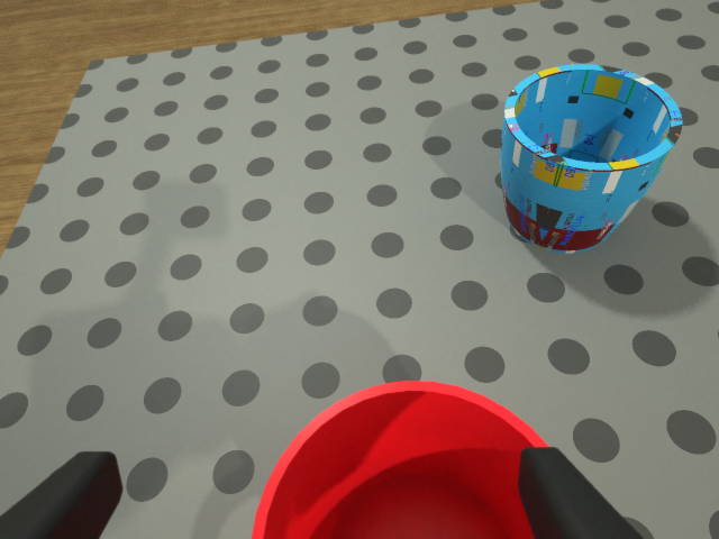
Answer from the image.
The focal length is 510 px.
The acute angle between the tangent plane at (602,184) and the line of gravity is 2 degrees.
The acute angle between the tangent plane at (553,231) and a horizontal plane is 79 degrees.
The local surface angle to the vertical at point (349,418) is 0 degrees.
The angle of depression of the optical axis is 54 degrees.
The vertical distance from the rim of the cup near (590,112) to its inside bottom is 68 mm.
